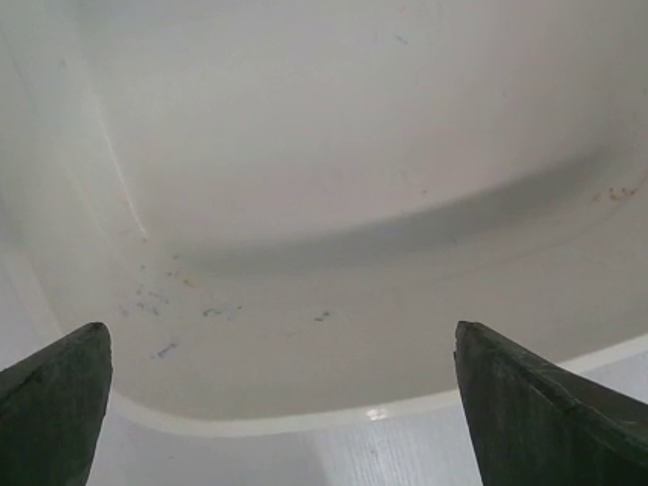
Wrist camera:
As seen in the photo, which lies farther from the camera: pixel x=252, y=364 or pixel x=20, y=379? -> Pixel x=252, y=364.
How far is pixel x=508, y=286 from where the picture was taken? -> Roughly 0.263 meters.
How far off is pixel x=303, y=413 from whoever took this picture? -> Roughly 0.211 meters.
